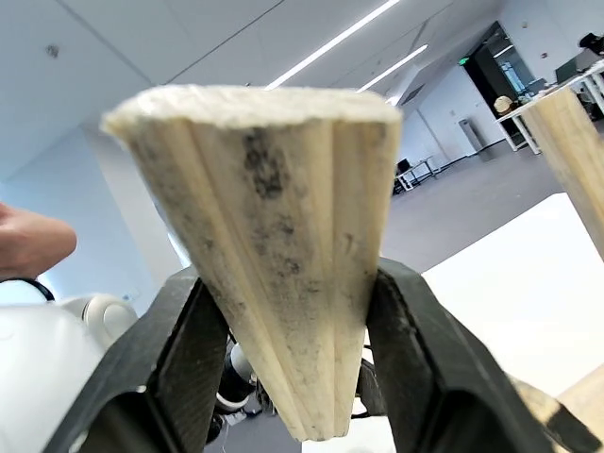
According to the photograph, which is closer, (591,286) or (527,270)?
(591,286)

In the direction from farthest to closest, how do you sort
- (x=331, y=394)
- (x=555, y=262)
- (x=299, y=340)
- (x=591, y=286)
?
(x=555, y=262) > (x=591, y=286) > (x=331, y=394) > (x=299, y=340)

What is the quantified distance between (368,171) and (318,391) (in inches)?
3.21

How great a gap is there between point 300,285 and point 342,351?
0.034 meters

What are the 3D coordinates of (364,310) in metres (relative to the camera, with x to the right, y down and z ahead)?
(0.018, 0.018, 0.077)

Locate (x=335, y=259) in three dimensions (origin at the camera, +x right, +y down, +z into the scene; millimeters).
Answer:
(8, 3, 64)

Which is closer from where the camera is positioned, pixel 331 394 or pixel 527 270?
pixel 331 394

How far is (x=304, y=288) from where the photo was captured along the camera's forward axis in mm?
68

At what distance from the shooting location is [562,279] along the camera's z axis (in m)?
0.392

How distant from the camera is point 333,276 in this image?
67 millimetres

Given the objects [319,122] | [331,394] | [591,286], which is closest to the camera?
[319,122]

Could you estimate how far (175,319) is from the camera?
59 mm

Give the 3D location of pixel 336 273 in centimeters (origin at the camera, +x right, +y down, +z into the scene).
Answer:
(0.9, 0.7, 6.7)

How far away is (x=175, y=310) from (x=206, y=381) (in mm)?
18

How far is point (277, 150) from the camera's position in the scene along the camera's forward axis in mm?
52

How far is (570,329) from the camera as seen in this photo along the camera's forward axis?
312 mm

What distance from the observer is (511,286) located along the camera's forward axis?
0.445m

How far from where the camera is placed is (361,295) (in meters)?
0.073

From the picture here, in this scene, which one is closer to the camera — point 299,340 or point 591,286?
point 299,340

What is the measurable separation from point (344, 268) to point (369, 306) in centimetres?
1.7

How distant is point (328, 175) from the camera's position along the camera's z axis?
0.055 m

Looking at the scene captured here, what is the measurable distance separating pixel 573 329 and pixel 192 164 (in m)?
0.423

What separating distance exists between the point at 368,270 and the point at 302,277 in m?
0.016
